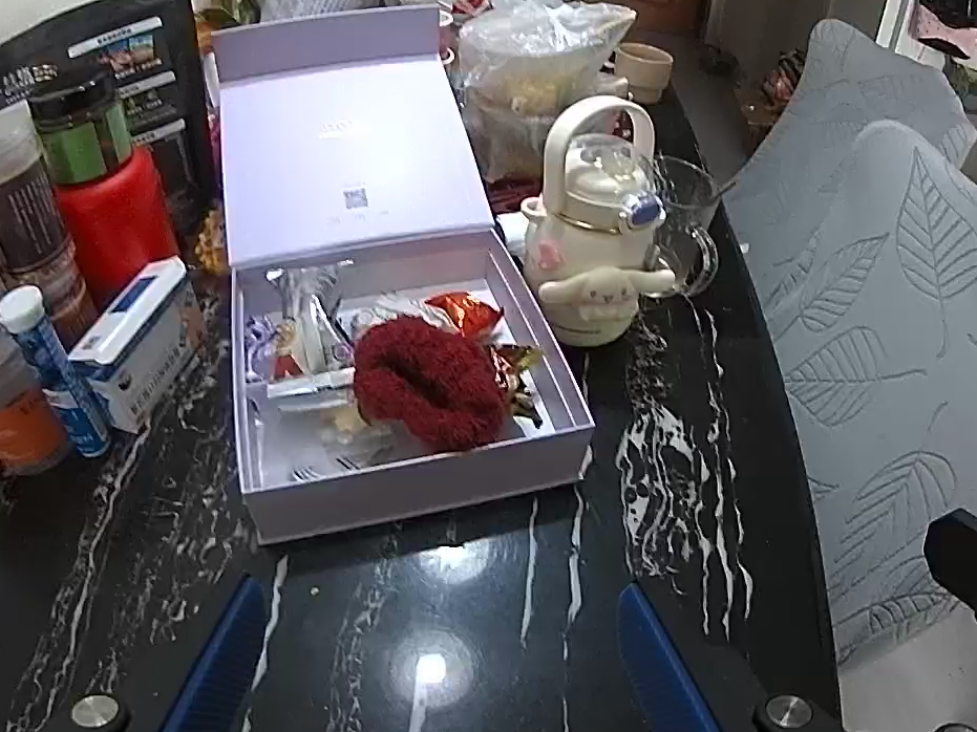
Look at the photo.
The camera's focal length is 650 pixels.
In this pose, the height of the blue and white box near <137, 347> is 8.0 centimetres.
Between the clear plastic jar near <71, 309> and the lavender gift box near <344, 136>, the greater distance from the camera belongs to the lavender gift box.
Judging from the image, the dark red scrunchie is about 10.3 centimetres long.
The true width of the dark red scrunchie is 6.4 centimetres.
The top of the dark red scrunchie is 9.5 centimetres above the table.
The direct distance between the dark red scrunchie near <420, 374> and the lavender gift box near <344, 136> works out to 28.0 centimetres.
